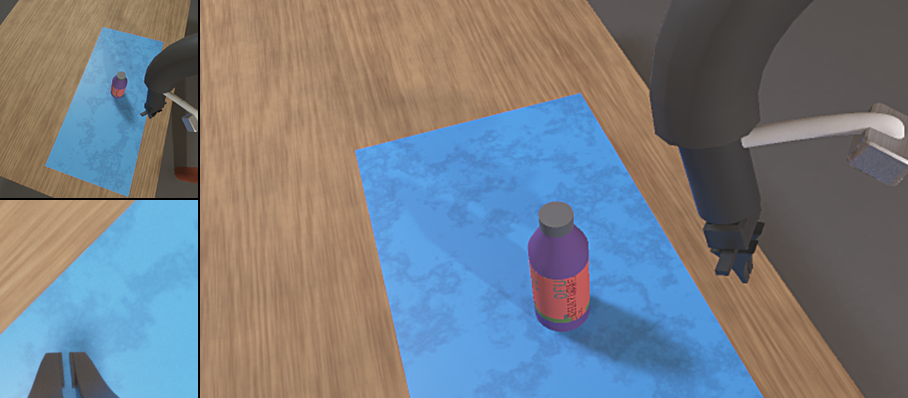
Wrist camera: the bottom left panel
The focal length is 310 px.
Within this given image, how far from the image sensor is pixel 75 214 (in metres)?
0.247

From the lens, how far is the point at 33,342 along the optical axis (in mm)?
262

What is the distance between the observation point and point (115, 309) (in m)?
0.272

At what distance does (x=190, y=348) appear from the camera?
29.8cm

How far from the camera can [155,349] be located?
290 mm

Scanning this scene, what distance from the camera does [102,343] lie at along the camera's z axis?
0.277 m

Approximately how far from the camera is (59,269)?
254mm
